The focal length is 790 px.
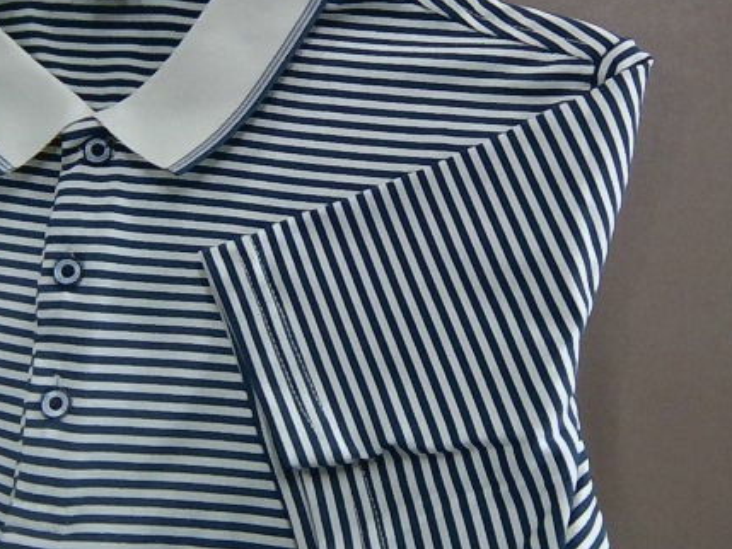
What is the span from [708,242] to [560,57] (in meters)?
0.09

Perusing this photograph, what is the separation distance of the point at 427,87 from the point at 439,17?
3.0 centimetres

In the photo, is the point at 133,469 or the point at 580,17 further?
the point at 580,17

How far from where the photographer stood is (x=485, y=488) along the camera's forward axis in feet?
0.91

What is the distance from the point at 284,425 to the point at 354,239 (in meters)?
0.07

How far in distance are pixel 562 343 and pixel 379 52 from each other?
0.440ft

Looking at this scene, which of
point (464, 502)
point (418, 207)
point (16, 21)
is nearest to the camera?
point (464, 502)

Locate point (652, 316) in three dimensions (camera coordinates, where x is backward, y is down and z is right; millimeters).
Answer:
(-291, 15, 105)

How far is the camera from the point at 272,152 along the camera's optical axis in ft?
1.01

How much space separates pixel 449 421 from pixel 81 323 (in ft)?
0.47

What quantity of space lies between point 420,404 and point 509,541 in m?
0.06

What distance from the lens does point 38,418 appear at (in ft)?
0.97

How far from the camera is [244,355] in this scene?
0.29 meters

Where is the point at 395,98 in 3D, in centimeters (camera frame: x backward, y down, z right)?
(-30.9, -7.0, 1.1)

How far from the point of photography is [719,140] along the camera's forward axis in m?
0.30

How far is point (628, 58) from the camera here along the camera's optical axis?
0.29 metres

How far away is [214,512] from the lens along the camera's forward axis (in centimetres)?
28.8

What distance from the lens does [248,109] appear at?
307 millimetres

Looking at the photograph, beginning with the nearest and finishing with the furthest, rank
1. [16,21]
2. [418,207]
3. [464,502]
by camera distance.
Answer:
[464,502] → [418,207] → [16,21]

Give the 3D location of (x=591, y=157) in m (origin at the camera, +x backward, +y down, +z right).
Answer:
(-0.289, -0.043, 0.083)

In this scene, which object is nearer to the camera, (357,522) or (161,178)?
(357,522)

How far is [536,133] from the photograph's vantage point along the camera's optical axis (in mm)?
296

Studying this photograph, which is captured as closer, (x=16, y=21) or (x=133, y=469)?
(x=133, y=469)
